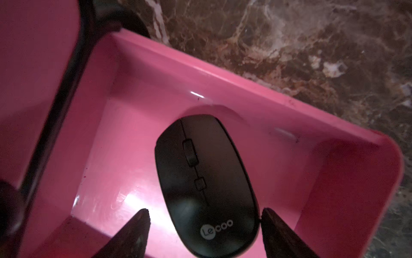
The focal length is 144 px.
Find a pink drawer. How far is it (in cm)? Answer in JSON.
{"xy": [245, 89], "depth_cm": 8.4}
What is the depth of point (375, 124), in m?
0.111
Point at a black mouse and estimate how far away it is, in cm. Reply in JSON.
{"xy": [200, 169], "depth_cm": 9.3}
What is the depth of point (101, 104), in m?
0.116
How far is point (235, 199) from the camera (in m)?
0.089
